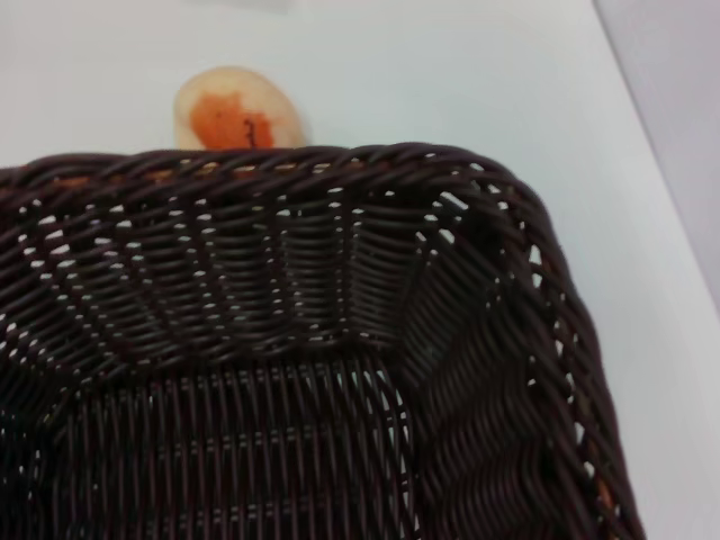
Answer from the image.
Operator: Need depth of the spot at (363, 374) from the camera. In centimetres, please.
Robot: 30.9 centimetres
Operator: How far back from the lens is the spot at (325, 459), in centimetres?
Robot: 29.3 centimetres
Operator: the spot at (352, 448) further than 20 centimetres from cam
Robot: yes
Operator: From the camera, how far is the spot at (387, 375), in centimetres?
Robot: 30.9 centimetres
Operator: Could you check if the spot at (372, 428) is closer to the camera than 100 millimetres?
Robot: no
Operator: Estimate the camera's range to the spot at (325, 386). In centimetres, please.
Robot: 30.6 centimetres
